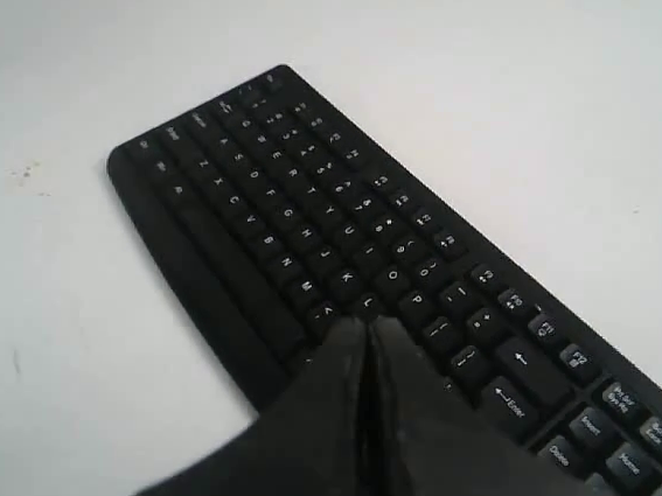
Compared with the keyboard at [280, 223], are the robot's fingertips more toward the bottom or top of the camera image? The robot's fingertips are closer to the bottom edge than the keyboard at [280, 223].
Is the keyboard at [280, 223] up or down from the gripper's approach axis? It's down in the gripper's frame.
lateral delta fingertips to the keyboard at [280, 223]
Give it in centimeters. Should be 4.2 centimeters to the left.
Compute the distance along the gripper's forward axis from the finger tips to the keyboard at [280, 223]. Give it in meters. It's 0.199 meters.
